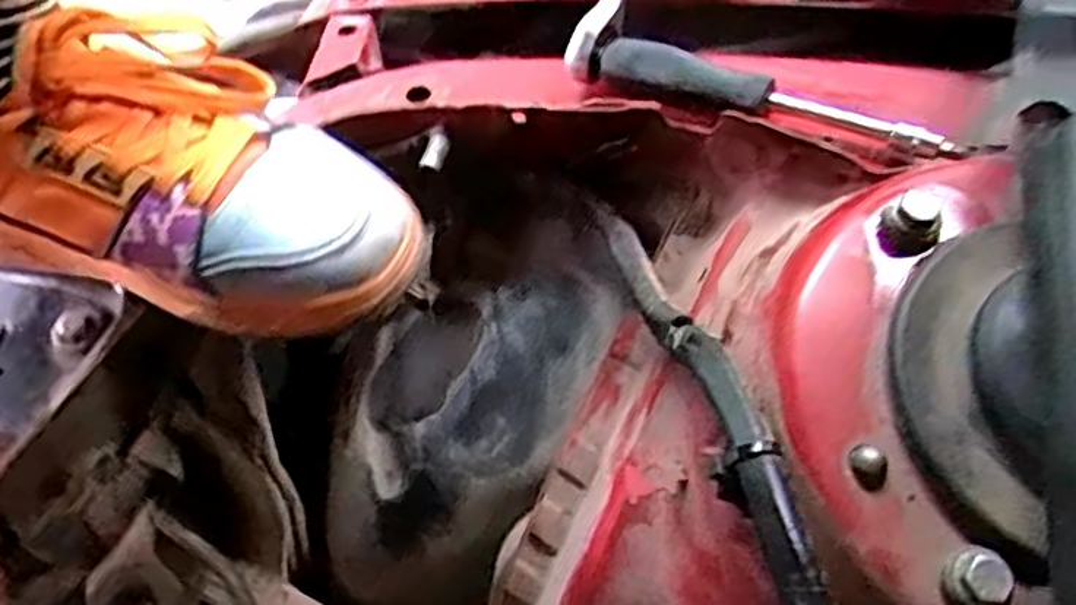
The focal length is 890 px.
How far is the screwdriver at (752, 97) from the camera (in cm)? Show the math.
Opposite edges: (597, 63), (953, 142)
Real size across the line of sight ≈ 17.3 cm
Size in pixels = √((953 − 597)² + (142 − 63)²) = 365 px
Distance from the camera = focal length × real size / size in pixels = 890 × 17.3 / 365 = 42.2 cm
